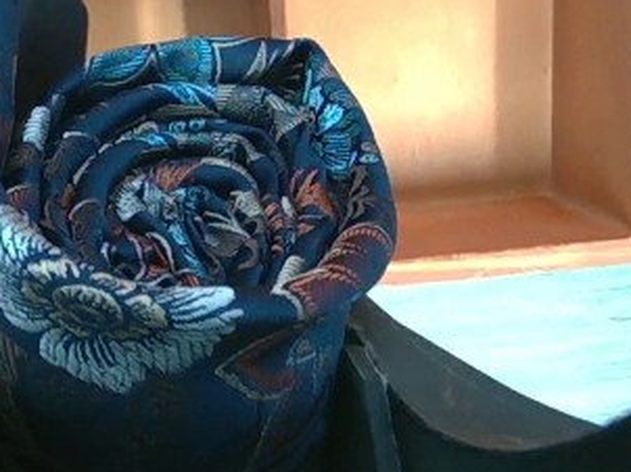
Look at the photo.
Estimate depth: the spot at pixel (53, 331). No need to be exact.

Around 8 cm

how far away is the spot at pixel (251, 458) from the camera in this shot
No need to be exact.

Around 9 cm

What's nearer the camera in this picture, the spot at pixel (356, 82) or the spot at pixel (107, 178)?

The spot at pixel (107, 178)

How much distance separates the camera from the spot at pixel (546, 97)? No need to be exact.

Around 24 cm

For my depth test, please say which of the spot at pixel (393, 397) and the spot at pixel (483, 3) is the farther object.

The spot at pixel (483, 3)

